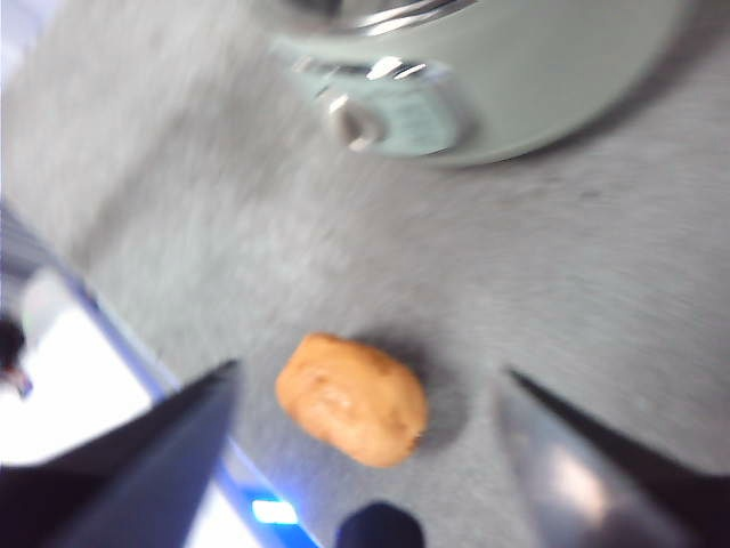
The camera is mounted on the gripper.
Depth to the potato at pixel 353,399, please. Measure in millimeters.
268 mm

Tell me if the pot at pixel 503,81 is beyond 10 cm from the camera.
yes

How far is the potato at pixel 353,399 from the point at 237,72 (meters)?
0.351 m

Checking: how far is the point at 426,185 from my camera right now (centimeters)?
34.8 cm

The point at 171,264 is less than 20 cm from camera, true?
no

